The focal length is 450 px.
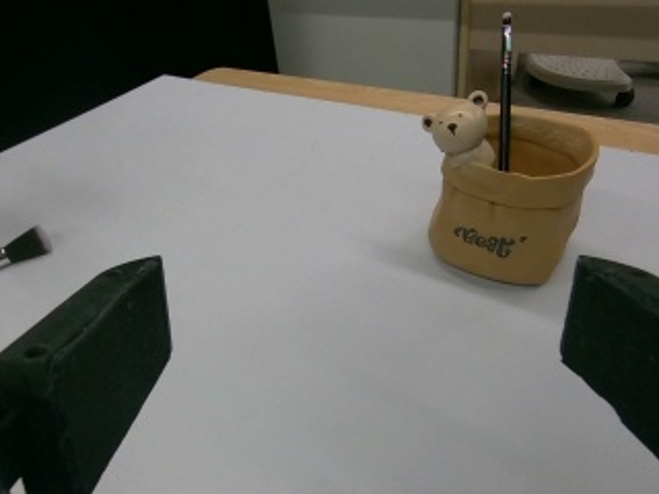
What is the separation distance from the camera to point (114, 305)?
0.072 metres

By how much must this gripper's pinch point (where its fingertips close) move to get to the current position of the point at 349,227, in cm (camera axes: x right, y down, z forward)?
(0.7, -2.1, 21.6)

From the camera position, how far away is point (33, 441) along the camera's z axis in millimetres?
60

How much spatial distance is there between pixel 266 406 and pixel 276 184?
211 millimetres

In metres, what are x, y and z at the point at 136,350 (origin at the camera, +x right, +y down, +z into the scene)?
(-0.034, 0.019, 0.079)

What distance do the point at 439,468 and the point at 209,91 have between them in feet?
1.768

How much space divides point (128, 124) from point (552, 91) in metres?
1.778

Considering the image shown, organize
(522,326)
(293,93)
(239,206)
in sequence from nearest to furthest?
(522,326) → (239,206) → (293,93)

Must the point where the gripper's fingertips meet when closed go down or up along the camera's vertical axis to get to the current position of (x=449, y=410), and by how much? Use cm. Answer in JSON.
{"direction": "down", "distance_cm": 7.1}

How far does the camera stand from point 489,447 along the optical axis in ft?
0.642

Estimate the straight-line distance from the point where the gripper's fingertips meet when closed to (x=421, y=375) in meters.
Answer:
0.135

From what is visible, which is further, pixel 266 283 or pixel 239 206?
pixel 239 206

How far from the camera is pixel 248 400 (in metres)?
0.229

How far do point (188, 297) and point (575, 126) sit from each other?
0.829ft

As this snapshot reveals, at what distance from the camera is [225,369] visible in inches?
9.68

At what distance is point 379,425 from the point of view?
21.0cm

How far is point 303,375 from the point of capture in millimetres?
236

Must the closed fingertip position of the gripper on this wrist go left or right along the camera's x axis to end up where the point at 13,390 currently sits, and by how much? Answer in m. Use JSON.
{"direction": "left", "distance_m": 0.049}

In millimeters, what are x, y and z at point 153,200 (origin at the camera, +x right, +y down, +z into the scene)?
(-156, -41, 394)

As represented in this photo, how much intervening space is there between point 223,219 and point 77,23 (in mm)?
1171

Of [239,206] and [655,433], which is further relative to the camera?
[239,206]

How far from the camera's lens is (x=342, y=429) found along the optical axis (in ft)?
0.693

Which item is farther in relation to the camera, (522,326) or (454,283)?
(454,283)

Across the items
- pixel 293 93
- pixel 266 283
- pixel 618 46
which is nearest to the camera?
pixel 266 283

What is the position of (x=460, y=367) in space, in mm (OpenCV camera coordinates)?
(66, 61, 228)

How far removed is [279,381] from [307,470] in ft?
0.163

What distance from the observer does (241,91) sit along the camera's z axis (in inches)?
22.52
